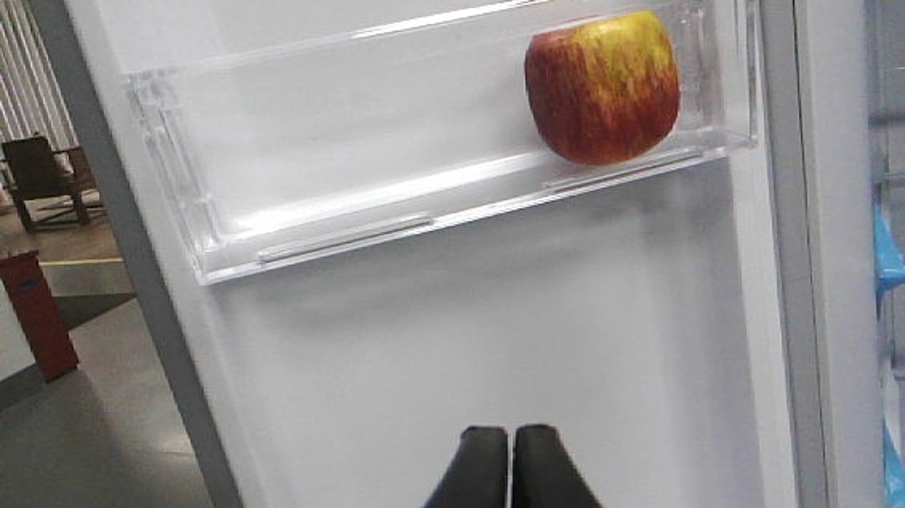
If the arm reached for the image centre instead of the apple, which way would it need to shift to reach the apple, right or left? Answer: right
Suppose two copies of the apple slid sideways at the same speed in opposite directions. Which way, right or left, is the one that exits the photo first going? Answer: right
